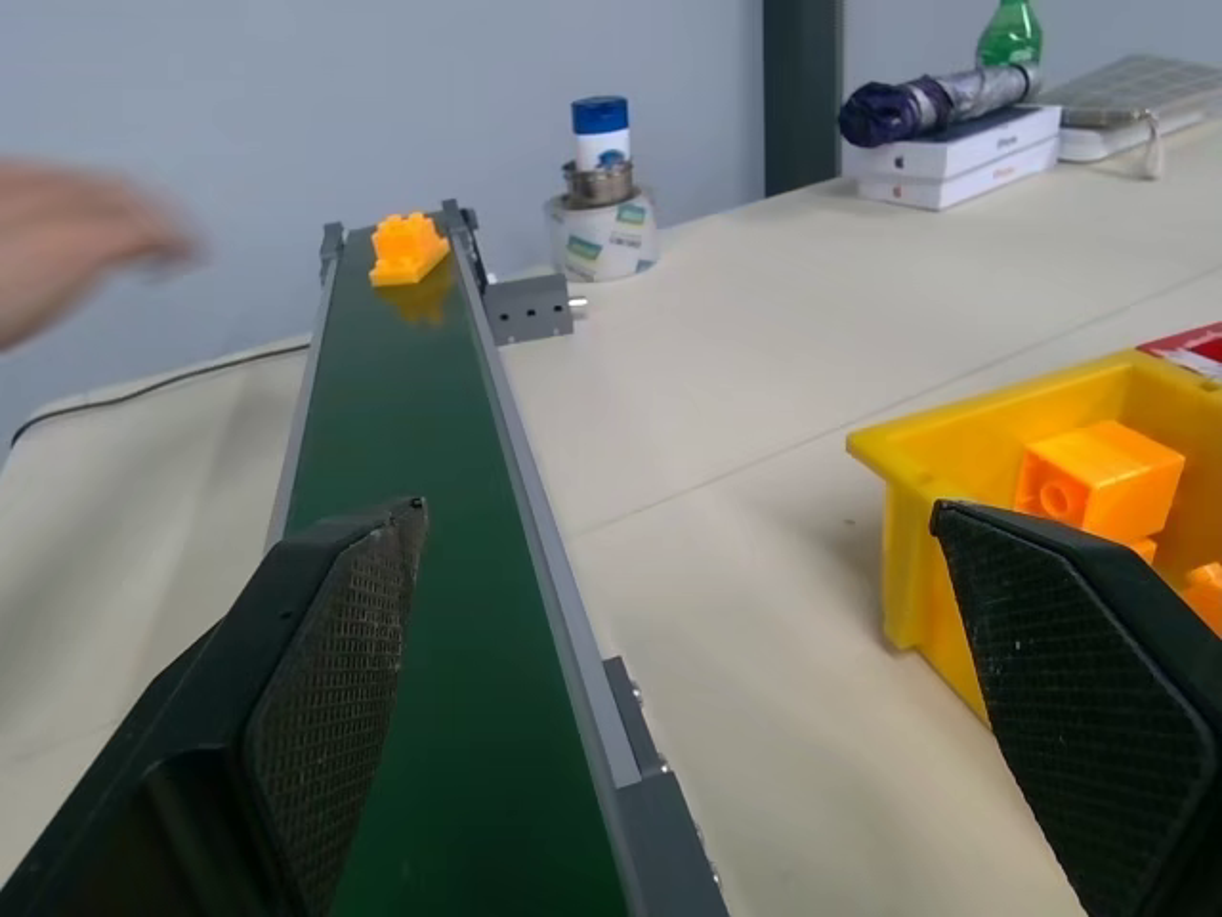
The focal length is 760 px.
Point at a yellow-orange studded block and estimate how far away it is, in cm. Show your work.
Location: (409, 247)
Endpoints: (375, 249), (447, 249)
Span in pixels = 447 − 375 = 72 px
Real span ≈ 4.9 cm
Distance = focal length × real span / span in pixels = 760 × 4.9 / 72 = 51.7 cm
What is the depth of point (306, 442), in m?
0.298
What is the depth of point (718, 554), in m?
0.322
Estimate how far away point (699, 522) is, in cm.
34.2
